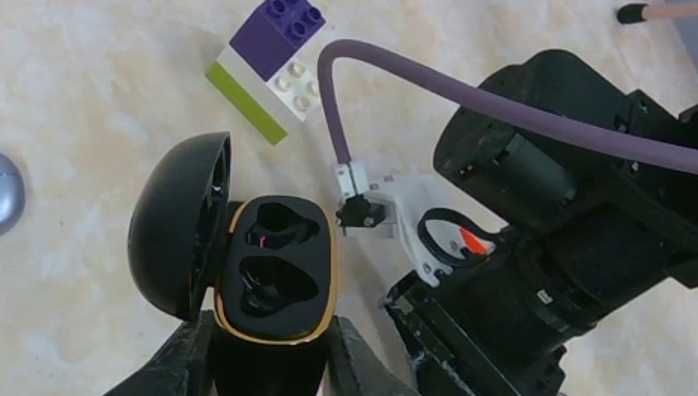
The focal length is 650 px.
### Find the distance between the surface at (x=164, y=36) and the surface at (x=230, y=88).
2.1 in

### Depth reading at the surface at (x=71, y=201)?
Roughly 13.4 in from the viewpoint.

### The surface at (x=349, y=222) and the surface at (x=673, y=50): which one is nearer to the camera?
The surface at (x=349, y=222) sits closer.

